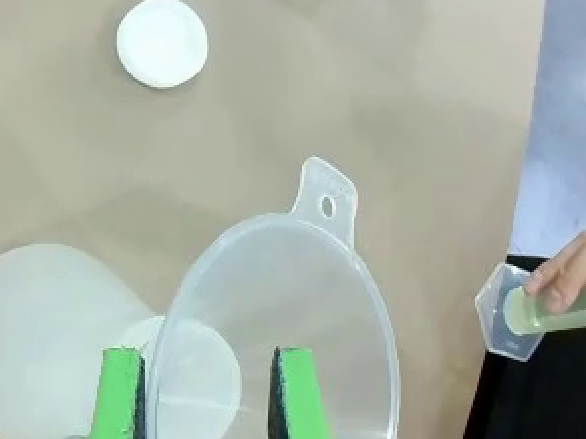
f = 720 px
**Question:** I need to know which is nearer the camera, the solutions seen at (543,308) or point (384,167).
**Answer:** the solutions seen at (543,308)

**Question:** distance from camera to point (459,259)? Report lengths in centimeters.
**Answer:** 53.3 cm

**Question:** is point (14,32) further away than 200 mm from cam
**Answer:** yes

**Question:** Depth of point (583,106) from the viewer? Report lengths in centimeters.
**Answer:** 222.2 cm

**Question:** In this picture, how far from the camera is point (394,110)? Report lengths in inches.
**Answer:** 20.0 in

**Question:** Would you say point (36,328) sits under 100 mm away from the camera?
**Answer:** no

